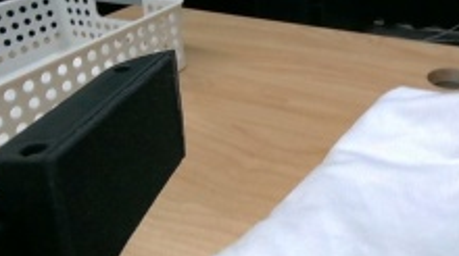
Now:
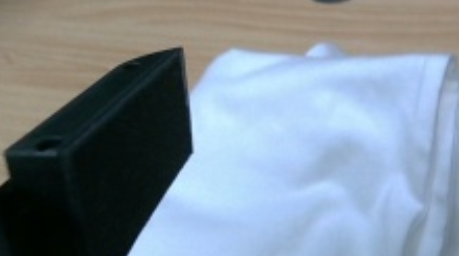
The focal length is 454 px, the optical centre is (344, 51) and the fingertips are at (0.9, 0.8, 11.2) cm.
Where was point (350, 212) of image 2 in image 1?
out of view
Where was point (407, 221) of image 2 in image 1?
out of view
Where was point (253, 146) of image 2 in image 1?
[421, 134]
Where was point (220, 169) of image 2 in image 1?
[398, 144]
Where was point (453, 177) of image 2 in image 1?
out of view
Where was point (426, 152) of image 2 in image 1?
out of view
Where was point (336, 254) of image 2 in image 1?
out of view
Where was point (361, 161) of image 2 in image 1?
out of view
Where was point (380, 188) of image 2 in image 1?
out of view
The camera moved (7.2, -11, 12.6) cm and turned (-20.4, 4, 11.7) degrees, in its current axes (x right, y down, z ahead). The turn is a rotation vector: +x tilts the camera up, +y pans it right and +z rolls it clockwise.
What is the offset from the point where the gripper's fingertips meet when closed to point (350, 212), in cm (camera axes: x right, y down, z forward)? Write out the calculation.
Same point in image 1: out of view, so can't triangulate
Depth by eye ≈ 18.1 cm
Right of the camera = (x − centre x) × depth ÷ focal length = (350 − 344) × 18.1 ÷ 454 = 0.2 cm
Down from the camera = (y − centre y) × depth ÷ focal length = (212 − 51) × 18.1 ÷ 454 = 6.4 cm
From the fingertips = (right, down, depth) − fingertips = (0.2, 6.4, 18.1) − (0.9, 0.8, 11.2) = (-0.7, 5.6, 6.9) cm
Between the fingers? no
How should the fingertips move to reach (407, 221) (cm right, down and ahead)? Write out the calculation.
Same point in image 1: out of view, so can't triangulate
Depth by eye ≈ 16.7 cm
Right of the camera = (x − centre x) × depth ÷ focal length = (407 − 344) × 16.7 ÷ 454 = 2.3 cm
Down from the camera = (y − centre y) × depth ÷ focal length = (221 − 51) × 16.7 ÷ 454 = 6.3 cm
From the fingertips = (right, down, depth) − fingertips = (2.3, 6.3, 16.7) − (0.9, 0.8, 11.2) = (1.4, 5.5, 5.5) cm
Between the fingers? no
